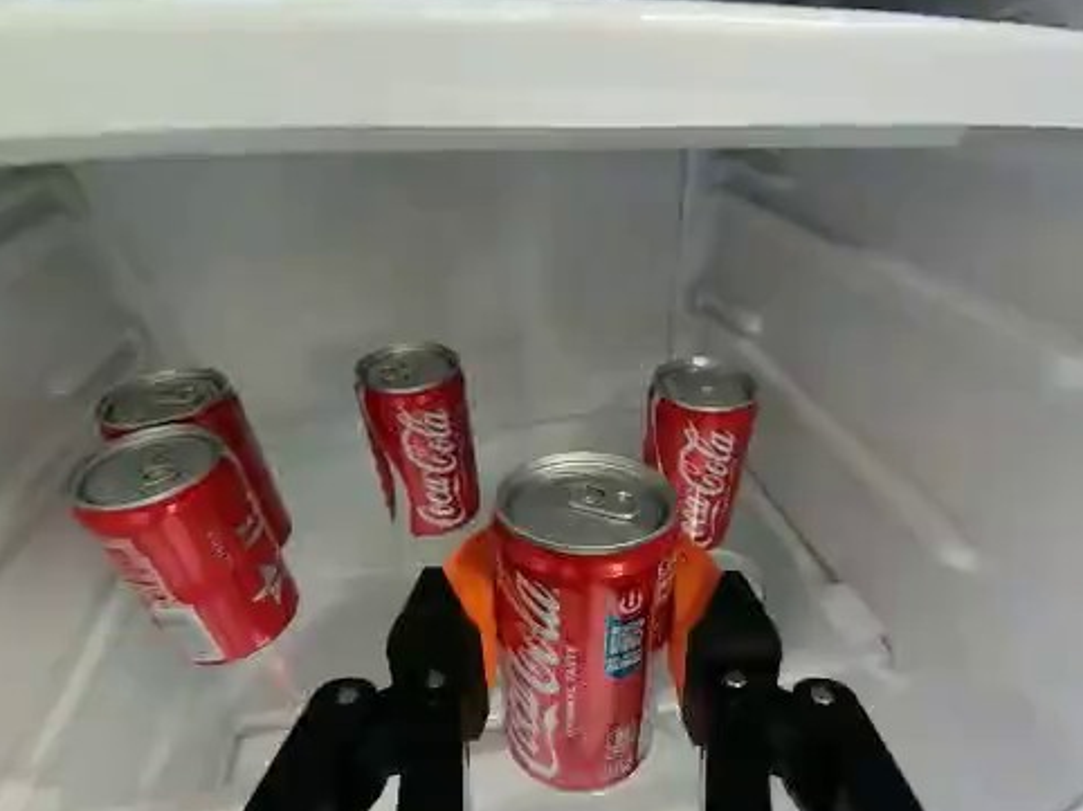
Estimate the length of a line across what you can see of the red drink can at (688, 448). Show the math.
True span ≈ 5.5 cm
Opposite edges: (645, 438), (745, 462)
Apparent span = √((745 − 645)² + (462 − 438)²) = 103 px
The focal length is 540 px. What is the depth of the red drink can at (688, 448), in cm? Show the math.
Distance = focal length × true span ÷ apparent span = 540 × 5.5 ÷ 103 = 28.8 cm
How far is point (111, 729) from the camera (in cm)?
26.1
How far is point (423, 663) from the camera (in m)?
0.125
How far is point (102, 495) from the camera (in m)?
0.203
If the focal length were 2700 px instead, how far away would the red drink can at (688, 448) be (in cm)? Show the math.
Distance = focal length × true span ÷ apparent span = 2700 × 5.5 ÷ 103 = 144.2 cm
